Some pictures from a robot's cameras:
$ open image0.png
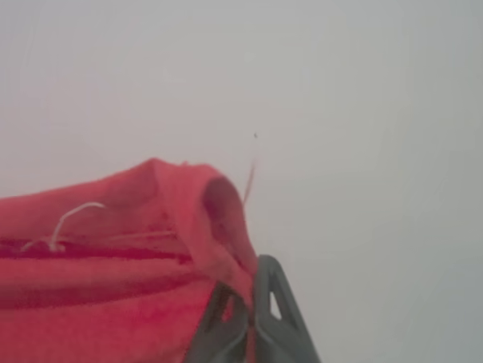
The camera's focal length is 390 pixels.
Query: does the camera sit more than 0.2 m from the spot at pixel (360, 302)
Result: yes
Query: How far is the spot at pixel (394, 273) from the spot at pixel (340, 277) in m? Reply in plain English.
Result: 0.046 m or so.
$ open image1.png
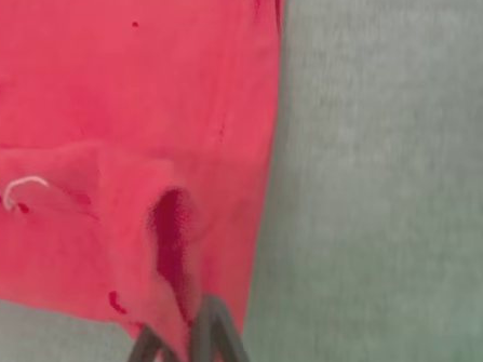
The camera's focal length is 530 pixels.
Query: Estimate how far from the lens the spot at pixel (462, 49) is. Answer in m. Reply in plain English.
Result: It's roughly 0.159 m from the lens.
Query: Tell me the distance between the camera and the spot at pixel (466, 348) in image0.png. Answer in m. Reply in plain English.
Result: Roughly 0.350 m.
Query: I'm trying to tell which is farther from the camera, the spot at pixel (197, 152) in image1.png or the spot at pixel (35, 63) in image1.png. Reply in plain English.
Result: The spot at pixel (35, 63) in image1.png is deeper.
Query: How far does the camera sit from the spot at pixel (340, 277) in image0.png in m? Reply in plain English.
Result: Roughly 0.334 m.
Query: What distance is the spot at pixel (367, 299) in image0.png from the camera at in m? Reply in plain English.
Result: About 0.339 m from the camera.
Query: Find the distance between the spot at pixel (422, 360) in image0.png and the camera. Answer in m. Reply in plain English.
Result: Looks like 0.354 m.
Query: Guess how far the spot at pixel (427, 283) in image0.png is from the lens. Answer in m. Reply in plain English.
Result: About 0.334 m.
